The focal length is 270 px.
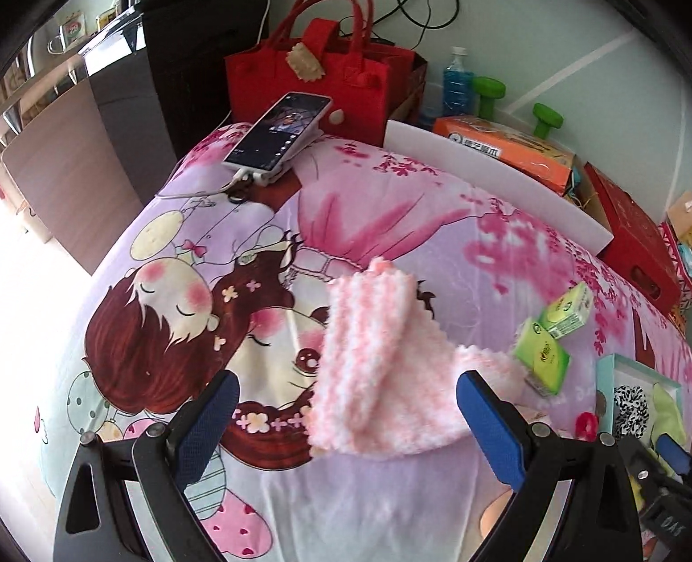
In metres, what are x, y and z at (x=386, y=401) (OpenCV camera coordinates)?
(0.028, 0.081, 0.172)

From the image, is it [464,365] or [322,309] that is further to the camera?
[322,309]

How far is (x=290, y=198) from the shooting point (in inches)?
11.05

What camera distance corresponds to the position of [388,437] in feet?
0.51

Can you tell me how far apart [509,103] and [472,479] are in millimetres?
696

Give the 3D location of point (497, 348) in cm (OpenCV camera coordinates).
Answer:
(13.5, 5.8, 21.1)

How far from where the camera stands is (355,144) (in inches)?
14.07

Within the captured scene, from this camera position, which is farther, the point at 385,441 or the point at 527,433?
the point at 385,441

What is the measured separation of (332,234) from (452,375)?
166 mm

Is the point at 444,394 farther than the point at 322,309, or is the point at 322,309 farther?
the point at 322,309

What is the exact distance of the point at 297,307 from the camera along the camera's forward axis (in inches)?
8.55

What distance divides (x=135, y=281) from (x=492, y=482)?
1.159ft

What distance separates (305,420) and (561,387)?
9.60 inches

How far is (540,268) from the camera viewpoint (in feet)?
0.87

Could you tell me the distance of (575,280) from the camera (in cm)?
26.3

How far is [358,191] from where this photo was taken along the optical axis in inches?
11.66

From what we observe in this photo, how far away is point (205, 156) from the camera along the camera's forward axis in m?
0.30

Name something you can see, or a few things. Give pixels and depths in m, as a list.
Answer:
- cartoon-print blanket [240, 240]: 0.238 m
- pink fuzzy knit cloth [378, 369]: 0.173 m
